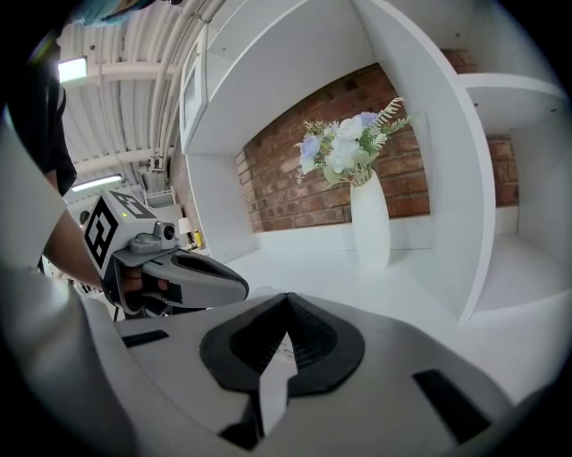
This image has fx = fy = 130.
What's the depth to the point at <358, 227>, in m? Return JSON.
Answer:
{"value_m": 0.255}
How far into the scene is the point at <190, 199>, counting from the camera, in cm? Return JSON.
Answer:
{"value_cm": 162.8}
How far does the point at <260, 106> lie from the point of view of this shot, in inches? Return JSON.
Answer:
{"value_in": 13.4}
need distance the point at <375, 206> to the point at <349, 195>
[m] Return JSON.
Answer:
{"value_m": 0.208}
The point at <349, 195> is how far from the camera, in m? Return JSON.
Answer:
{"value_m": 0.414}
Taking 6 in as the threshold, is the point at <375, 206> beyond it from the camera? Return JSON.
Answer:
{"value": true}
